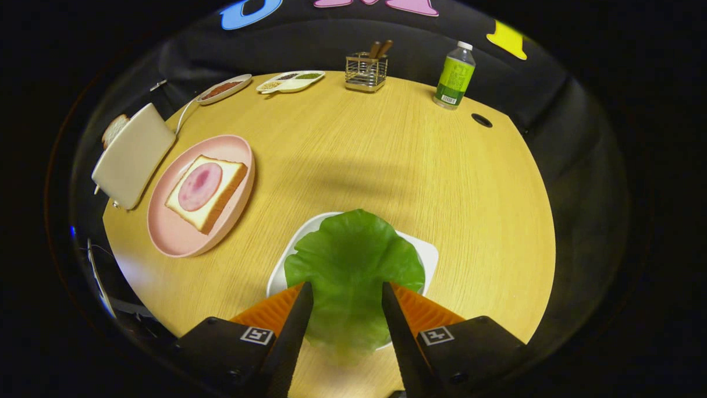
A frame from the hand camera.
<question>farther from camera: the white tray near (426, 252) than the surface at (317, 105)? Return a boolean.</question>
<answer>False</answer>
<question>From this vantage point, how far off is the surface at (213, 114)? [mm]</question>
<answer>347 millimeters</answer>
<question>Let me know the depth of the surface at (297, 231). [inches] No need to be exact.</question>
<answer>8 inches</answer>
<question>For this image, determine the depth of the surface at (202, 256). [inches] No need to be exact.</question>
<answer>7 inches</answer>
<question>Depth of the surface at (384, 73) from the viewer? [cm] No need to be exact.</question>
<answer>33 centimeters</answer>
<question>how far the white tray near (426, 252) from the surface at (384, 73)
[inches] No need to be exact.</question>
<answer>16 inches</answer>
